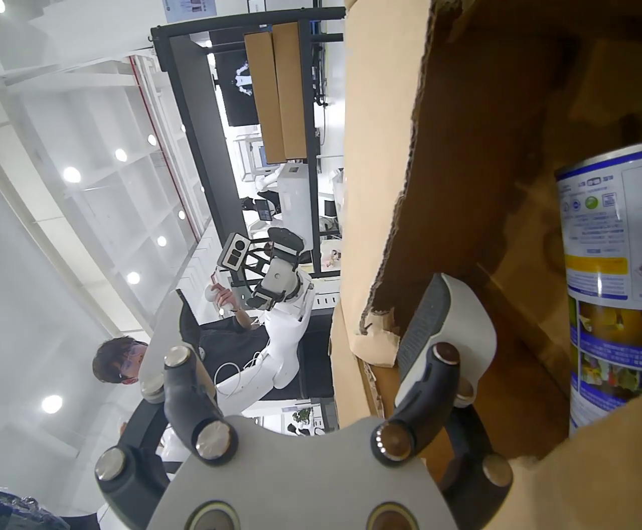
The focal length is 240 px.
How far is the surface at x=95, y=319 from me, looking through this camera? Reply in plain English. From the lens, the surface at x=95, y=319 is about 3483 millimetres away.
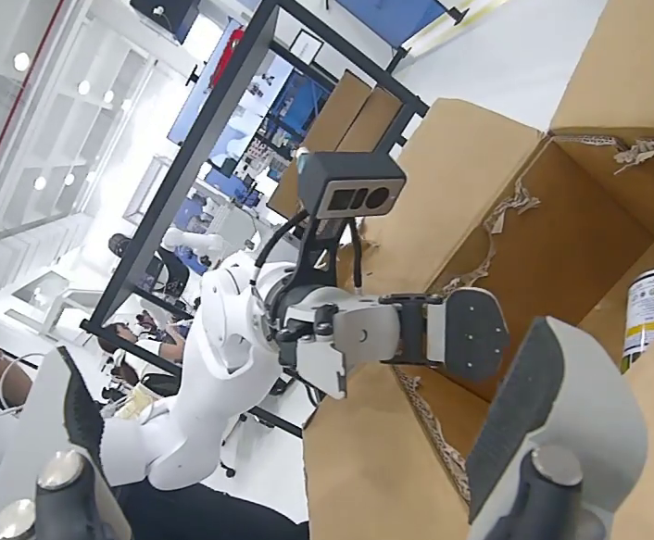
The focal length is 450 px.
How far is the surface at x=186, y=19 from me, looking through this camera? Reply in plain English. From the lens, the surface at x=186, y=19 is about 3447 millimetres away.
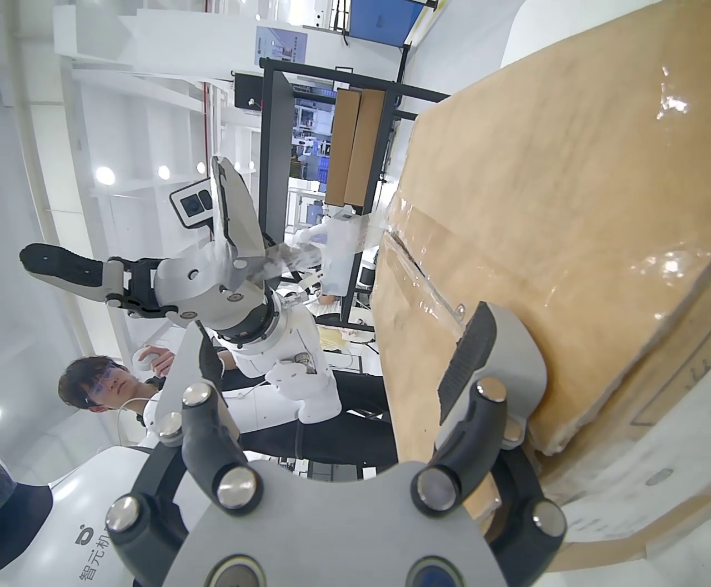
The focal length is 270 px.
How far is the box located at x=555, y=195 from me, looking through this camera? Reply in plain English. From the lens, the box located at x=555, y=195 is about 87 millimetres away.
